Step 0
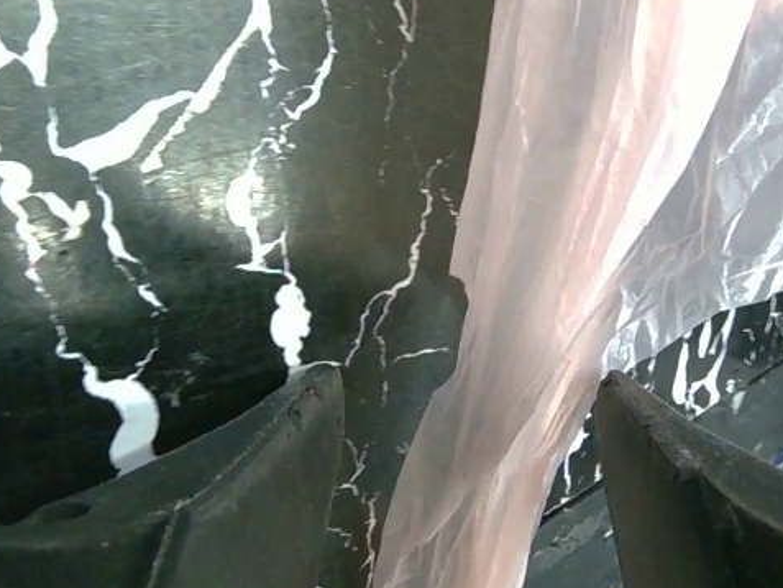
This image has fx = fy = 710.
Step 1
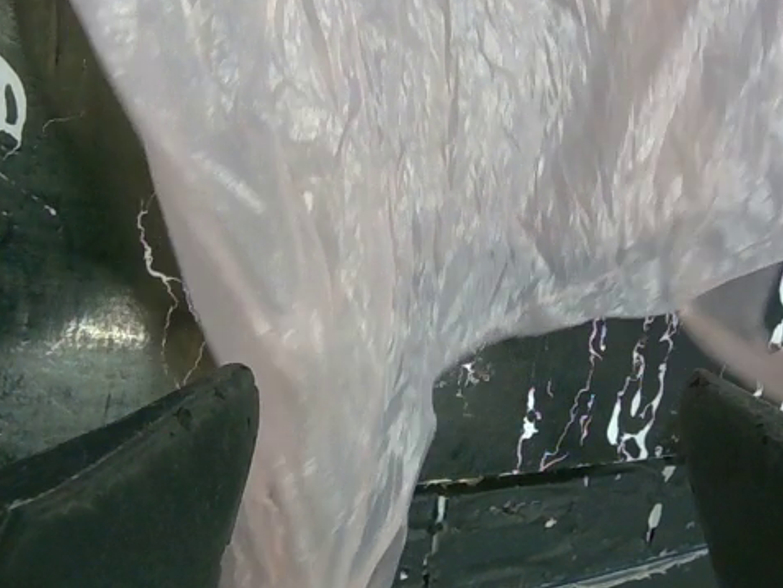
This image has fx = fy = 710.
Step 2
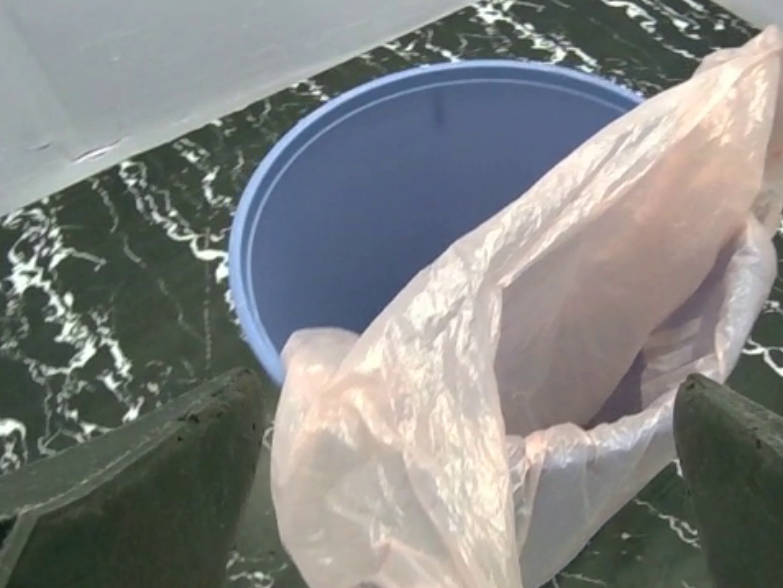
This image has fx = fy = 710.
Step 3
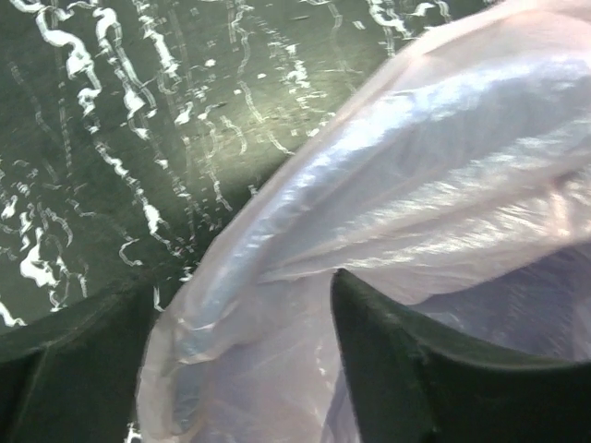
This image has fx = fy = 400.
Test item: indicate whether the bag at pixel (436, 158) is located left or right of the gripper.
right
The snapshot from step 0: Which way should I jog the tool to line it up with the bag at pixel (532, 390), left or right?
right
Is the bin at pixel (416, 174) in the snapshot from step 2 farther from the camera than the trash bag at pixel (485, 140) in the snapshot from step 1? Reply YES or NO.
YES
